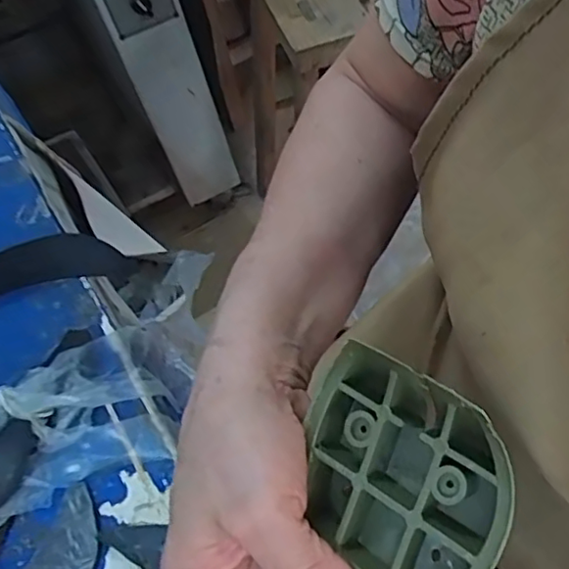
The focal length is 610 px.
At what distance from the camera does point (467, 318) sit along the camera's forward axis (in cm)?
22.8

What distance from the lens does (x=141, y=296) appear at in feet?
1.871

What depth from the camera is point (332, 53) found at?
2.555 feet

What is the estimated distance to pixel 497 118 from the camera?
20.7 centimetres

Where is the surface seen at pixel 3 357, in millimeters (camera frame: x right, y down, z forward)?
(-168, 46, 401)

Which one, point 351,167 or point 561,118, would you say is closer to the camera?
point 561,118

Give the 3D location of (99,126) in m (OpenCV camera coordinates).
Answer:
(-0.391, -0.341, 1.419)

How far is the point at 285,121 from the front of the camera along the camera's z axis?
1.142 meters

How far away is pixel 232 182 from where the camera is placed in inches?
51.73

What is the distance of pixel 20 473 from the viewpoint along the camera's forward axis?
1.151 ft

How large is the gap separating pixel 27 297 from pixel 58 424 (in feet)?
0.341

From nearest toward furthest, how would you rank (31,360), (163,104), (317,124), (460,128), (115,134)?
1. (460,128)
2. (317,124)
3. (31,360)
4. (163,104)
5. (115,134)

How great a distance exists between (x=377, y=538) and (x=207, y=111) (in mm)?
1015

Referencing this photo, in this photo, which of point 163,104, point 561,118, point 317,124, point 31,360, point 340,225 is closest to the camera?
point 561,118

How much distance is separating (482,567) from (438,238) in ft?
0.418

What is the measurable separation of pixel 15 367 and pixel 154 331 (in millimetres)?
82

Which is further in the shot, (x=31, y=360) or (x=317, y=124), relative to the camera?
(x=31, y=360)

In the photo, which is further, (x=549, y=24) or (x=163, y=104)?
(x=163, y=104)

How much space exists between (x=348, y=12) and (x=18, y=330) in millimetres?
586

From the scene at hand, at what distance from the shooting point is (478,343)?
22.3cm

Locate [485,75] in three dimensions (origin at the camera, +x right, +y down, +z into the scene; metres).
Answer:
(0.071, -0.073, 0.208)

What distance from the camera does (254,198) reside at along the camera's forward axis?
133.8 centimetres

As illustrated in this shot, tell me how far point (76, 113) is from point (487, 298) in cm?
131.8
